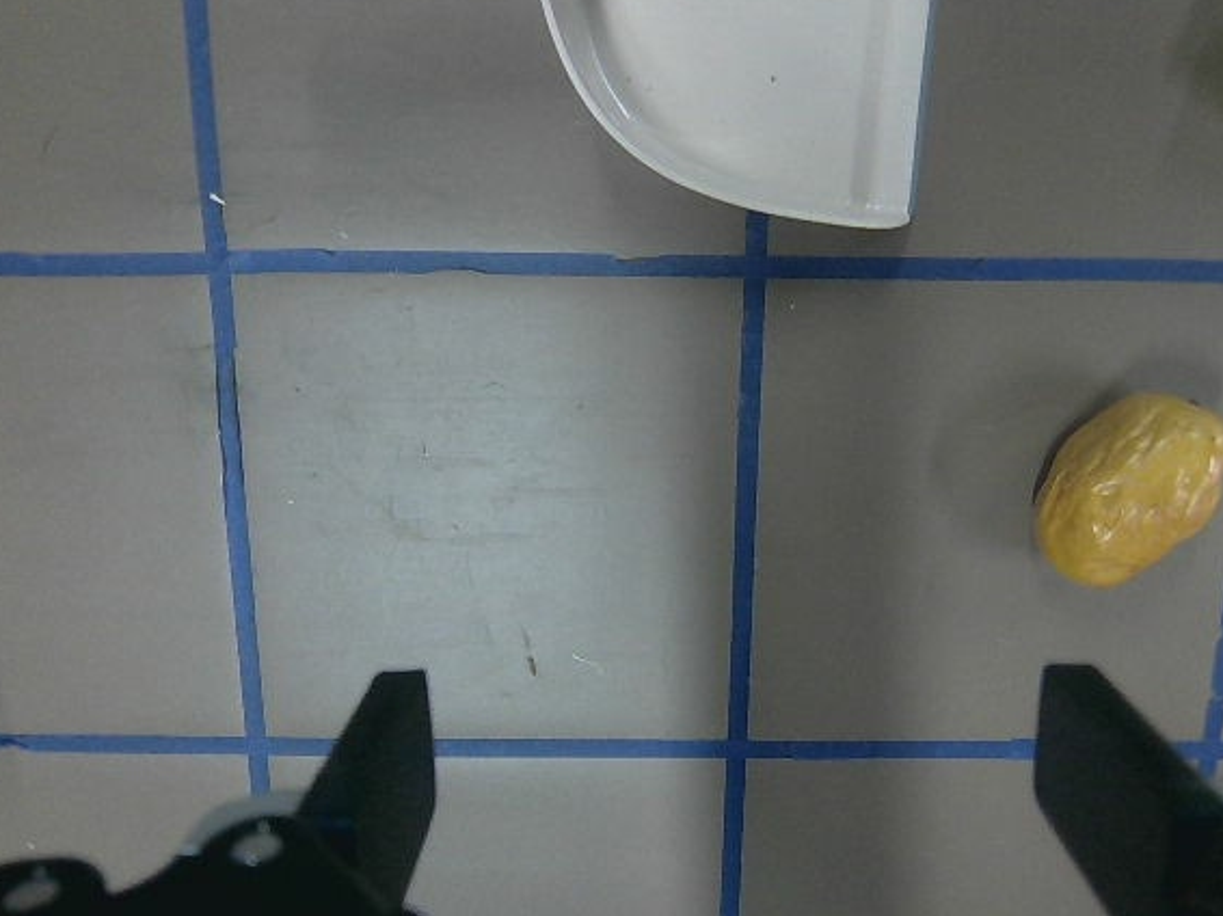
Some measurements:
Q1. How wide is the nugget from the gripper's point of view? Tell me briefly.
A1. About 9.3 cm, judging by the image.

